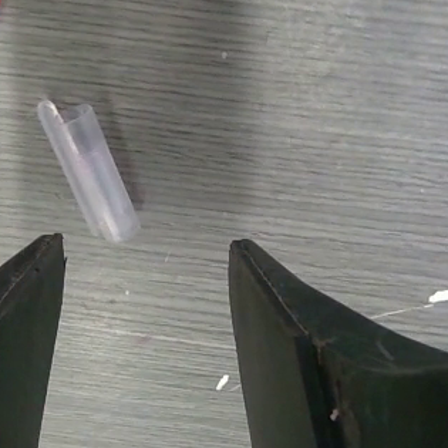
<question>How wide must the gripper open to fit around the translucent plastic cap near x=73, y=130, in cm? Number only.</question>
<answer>1.4</answer>
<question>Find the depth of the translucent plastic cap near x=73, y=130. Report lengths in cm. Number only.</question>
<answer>14.9</answer>
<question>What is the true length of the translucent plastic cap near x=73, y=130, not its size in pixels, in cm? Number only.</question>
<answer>4.1</answer>
